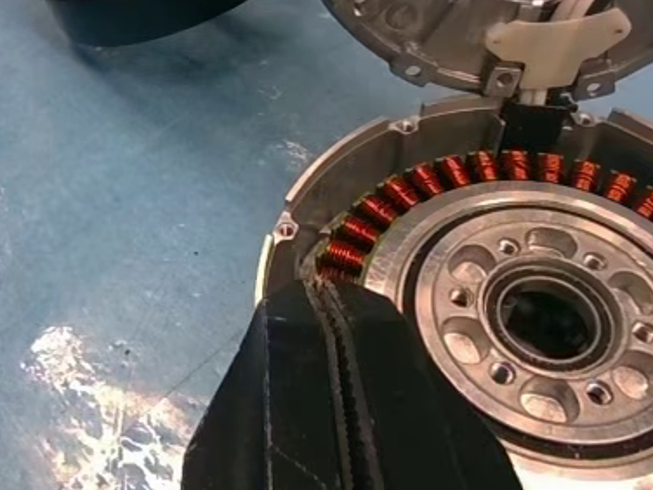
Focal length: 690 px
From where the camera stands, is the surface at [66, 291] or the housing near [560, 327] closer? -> I'd say the housing near [560, 327].
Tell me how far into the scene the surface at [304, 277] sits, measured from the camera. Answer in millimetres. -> Roughly 128 mm from the viewpoint.
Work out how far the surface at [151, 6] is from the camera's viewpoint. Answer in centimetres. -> I'd estimate 16.7 cm.
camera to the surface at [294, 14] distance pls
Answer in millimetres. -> Roughly 218 mm from the viewpoint.
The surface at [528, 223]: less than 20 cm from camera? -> Yes
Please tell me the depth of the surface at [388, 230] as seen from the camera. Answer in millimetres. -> I'd say 131 mm.
